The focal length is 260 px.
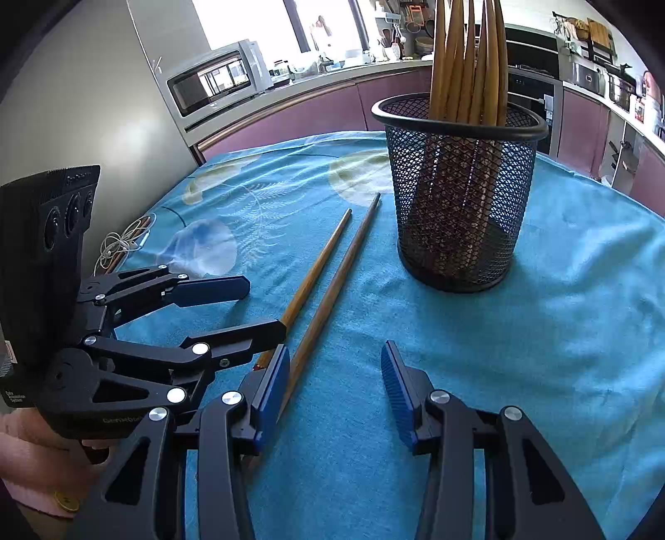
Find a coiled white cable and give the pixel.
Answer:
(124, 245)

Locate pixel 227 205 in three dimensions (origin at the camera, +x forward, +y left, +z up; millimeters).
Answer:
(291, 134, 103)

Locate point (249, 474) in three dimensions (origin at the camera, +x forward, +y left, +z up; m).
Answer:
(0.100, 0.043, -0.096)

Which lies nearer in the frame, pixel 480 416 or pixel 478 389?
pixel 480 416

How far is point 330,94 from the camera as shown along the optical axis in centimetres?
78.0

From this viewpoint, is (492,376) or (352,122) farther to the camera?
(352,122)

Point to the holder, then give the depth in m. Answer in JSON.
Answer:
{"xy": [457, 199], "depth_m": 0.100}

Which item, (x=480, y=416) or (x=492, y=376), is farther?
(x=492, y=376)

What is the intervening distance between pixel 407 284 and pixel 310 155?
257 millimetres

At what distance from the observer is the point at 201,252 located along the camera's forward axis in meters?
0.237

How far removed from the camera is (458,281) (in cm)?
13.5

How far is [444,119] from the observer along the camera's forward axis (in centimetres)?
11.7

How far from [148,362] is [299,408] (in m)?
0.078

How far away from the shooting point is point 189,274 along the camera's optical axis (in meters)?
0.217

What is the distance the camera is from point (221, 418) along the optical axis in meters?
0.066

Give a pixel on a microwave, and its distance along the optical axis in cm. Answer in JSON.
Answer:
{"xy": [216, 82], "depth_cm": 61.1}

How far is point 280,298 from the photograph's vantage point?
0.172m

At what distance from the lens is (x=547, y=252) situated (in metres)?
0.137

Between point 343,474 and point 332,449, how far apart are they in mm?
14

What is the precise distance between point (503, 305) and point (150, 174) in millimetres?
648
